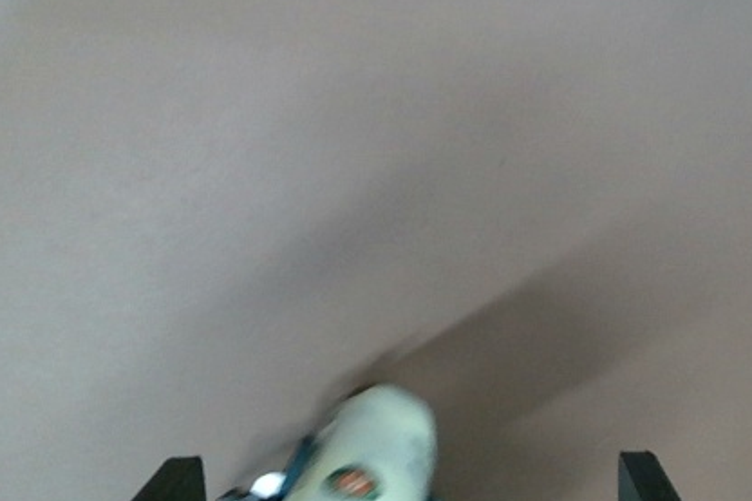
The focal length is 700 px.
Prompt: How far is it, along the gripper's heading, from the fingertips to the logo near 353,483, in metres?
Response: 0.192 metres

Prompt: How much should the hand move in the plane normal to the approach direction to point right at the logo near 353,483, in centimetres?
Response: 4.3 centimetres to the left, then 10.6 centimetres down

